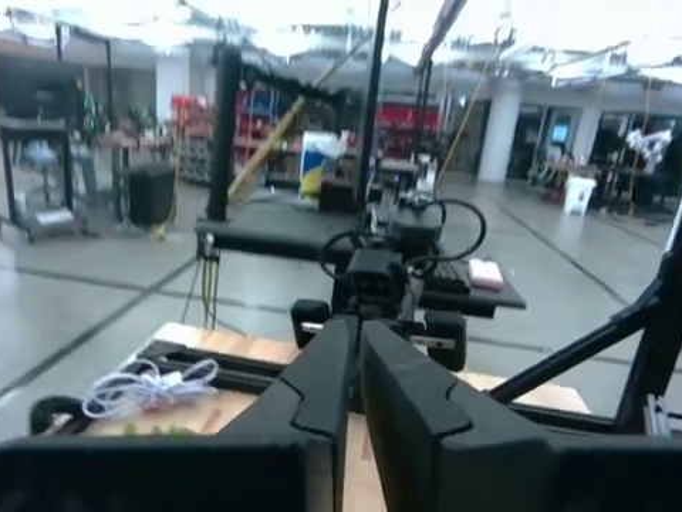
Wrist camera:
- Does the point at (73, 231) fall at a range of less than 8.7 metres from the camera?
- yes
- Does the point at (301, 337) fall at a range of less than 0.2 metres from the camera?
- no
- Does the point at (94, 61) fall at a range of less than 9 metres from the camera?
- yes
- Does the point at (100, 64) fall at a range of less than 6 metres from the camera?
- yes
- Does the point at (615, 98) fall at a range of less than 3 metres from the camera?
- no
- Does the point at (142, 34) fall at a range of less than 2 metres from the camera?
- no
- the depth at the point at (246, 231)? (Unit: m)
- 1.03 metres
